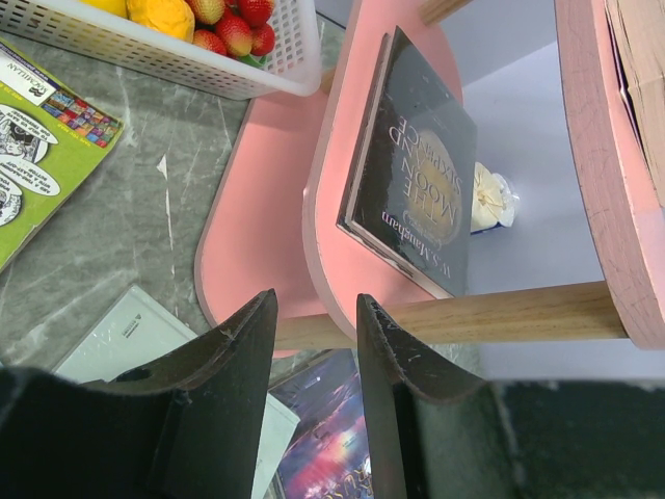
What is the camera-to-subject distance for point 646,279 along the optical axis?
0.525ft

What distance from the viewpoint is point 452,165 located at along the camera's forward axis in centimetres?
38.9

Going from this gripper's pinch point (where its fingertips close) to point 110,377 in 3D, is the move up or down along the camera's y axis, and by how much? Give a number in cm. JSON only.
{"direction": "down", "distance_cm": 8.0}

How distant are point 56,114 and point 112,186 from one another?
0.074 m

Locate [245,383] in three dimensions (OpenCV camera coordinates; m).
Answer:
(-0.021, 0.032, 0.099)

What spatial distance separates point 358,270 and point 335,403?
0.830ft

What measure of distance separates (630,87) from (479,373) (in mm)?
686

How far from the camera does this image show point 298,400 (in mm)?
451

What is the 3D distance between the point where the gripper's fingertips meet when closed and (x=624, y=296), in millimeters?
130

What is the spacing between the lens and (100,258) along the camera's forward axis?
1.163 ft

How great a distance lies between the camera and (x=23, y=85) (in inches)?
12.24

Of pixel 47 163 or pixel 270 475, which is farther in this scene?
pixel 270 475

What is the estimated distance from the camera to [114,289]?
35.8 cm

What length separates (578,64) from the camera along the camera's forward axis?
0.172 m

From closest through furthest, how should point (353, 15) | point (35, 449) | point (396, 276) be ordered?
point (35, 449) < point (396, 276) < point (353, 15)

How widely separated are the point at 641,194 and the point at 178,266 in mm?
368

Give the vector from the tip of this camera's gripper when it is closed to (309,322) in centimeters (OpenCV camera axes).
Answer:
(-1.3, 4.3, 20.3)

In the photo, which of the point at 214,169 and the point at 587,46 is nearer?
the point at 587,46

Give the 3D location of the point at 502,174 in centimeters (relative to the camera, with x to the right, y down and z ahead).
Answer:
(34.5, -15.7, 81.4)

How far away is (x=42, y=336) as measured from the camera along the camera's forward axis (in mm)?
314

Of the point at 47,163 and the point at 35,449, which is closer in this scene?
the point at 35,449

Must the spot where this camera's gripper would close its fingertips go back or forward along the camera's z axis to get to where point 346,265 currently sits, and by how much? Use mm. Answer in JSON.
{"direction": "forward", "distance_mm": 138}

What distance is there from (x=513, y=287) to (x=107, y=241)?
28.00 inches

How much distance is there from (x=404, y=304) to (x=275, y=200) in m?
0.237

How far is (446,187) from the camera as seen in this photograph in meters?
0.372

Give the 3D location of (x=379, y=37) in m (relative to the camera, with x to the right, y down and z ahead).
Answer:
(0.046, -0.201, 0.379)

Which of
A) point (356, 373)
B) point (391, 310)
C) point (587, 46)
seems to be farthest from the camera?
point (356, 373)
